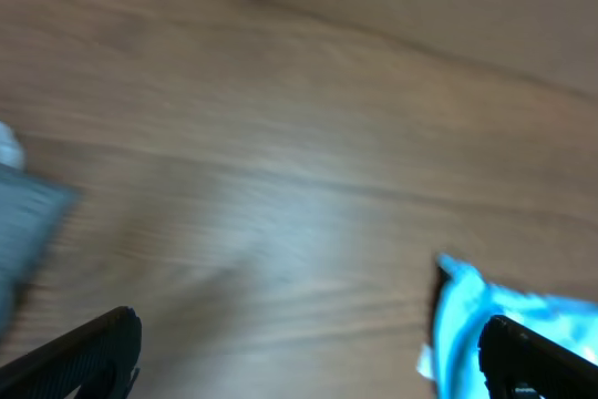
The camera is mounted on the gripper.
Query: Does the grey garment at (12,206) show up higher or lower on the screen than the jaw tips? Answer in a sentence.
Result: In the image, the grey garment at (12,206) appears higher than the jaw tips.
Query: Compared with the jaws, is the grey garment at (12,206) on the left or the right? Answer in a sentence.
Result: Measured against the claw, the grey garment at (12,206) lies left.
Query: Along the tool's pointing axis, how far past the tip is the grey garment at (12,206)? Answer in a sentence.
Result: Projected onto the approach axis, the distance from the fingertips to the grey garment at (12,206) comes to 0.123 m.
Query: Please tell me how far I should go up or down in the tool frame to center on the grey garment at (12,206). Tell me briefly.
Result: It's 0.027 m down in the gripper's frame.
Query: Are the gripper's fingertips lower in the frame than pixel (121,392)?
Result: No.
